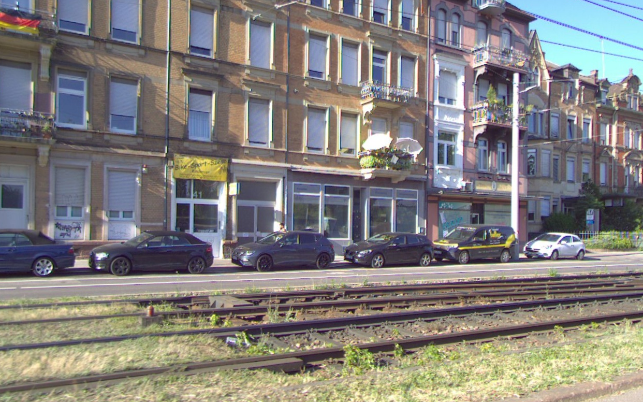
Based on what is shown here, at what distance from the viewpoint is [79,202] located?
65.8 feet

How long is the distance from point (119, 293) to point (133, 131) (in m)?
13.0

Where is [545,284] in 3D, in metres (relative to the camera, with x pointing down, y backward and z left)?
(1.93, -12.45, -5.37)

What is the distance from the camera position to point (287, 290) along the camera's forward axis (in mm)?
10198

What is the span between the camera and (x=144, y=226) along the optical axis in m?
21.2

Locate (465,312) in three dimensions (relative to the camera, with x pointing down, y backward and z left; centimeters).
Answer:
(181, -866, -241)

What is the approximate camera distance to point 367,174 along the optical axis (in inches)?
1059

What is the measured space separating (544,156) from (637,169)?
16.5 m

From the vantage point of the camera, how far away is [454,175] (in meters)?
31.4

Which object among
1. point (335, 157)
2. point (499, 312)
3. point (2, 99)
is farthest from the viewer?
point (335, 157)

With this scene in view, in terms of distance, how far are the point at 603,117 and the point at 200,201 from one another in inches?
1722

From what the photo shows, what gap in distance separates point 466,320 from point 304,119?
18.8m

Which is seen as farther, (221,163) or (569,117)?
(569,117)

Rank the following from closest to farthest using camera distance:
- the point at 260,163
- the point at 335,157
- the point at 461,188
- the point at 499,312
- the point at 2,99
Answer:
the point at 499,312
the point at 2,99
the point at 260,163
the point at 335,157
the point at 461,188

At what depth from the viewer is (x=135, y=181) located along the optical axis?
21.1 metres

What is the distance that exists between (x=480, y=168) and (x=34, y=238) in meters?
25.4

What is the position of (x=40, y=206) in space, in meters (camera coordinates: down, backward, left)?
(0.21, -19.16, 10.86)

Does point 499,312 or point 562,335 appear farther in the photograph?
point 499,312

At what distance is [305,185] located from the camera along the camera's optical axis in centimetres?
2559

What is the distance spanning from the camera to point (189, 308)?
7806 mm

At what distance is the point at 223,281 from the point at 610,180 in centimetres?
4833

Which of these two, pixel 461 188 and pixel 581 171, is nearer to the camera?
pixel 461 188

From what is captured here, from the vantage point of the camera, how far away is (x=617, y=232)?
41111mm
